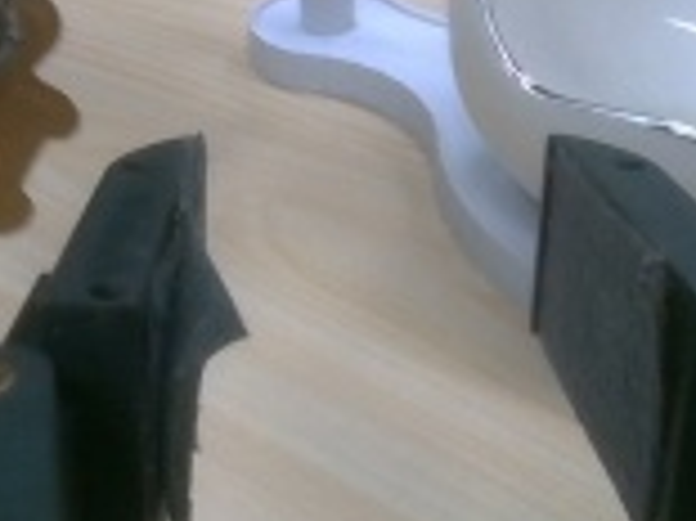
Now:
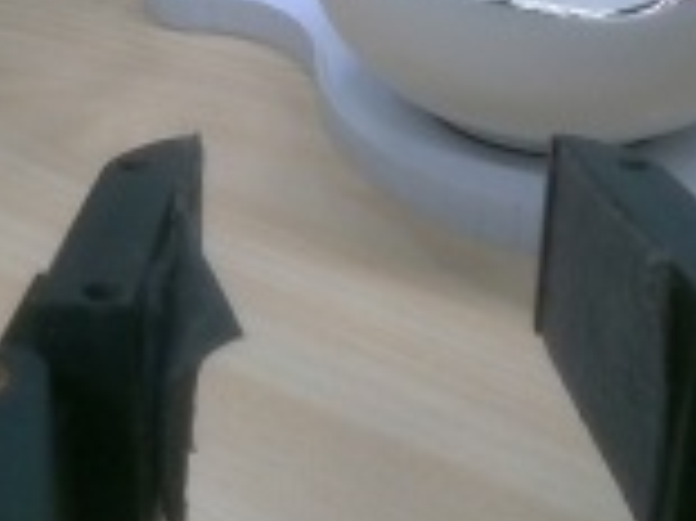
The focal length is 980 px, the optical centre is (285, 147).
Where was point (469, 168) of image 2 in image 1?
hidden
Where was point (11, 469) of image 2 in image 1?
on the gripper
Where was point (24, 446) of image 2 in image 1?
on the gripper
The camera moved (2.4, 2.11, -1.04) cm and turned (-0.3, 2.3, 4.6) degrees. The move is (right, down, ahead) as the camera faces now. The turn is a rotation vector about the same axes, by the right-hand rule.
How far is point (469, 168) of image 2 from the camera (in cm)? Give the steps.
Match in image 1: hidden, so can't triangulate
Estimated depth ~ 25.3 cm
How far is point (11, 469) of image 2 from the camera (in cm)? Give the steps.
Match in image 1: it moves with the camera, so can't triangulate
Estimated depth ~ 6.0 cm
